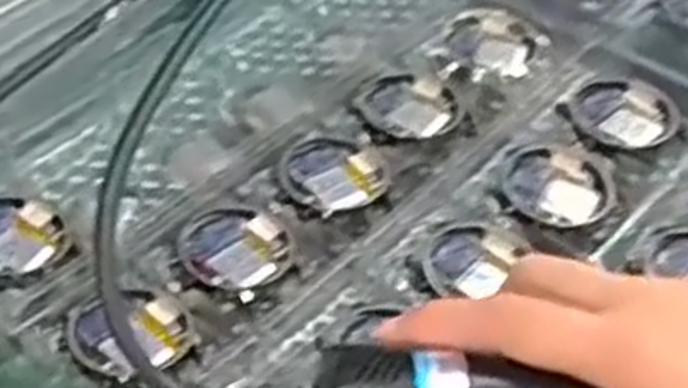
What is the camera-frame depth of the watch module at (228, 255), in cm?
45.1
